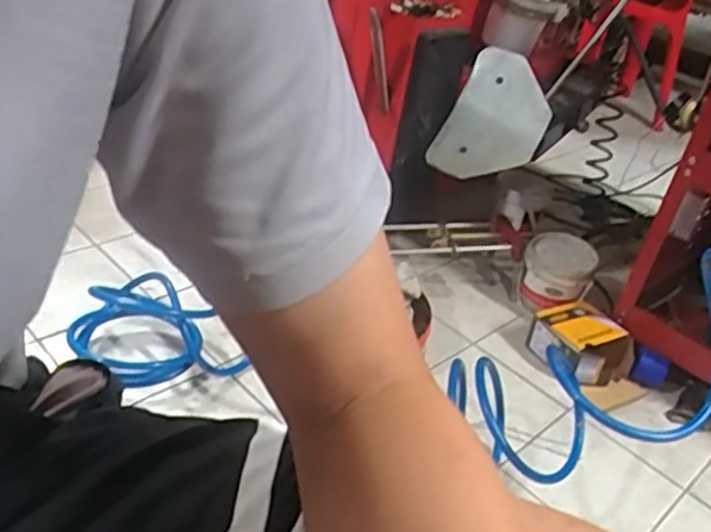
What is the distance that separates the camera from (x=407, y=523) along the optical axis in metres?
0.270

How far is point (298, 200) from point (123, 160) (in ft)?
0.211

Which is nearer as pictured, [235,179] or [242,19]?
[242,19]

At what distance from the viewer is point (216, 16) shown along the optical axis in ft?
0.735

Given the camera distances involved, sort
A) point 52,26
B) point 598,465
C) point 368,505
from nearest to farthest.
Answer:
point 52,26, point 368,505, point 598,465

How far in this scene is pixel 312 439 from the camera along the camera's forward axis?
0.318 metres

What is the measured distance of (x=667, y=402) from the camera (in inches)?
46.00

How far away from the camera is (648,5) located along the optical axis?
1894 mm

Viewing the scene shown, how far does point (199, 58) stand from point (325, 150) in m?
0.061

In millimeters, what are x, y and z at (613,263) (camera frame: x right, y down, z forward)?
(535, -5, 1462)

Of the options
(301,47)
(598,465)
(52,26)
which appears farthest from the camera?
(598,465)

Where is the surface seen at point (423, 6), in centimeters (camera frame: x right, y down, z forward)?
(10.9, -41.8, 113.8)

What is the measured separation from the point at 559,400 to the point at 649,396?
0.562 feet

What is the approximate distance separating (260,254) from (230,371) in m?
0.843

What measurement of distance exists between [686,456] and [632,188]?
0.788m

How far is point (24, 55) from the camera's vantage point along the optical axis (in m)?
0.193

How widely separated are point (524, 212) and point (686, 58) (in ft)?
3.159

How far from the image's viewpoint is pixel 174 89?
0.238 m

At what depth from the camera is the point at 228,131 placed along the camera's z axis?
244 mm

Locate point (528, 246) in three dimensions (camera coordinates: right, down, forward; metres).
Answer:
(0.313, -0.035, 1.282)

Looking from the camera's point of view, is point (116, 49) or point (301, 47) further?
point (301, 47)

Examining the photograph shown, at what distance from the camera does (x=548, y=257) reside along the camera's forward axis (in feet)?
4.098
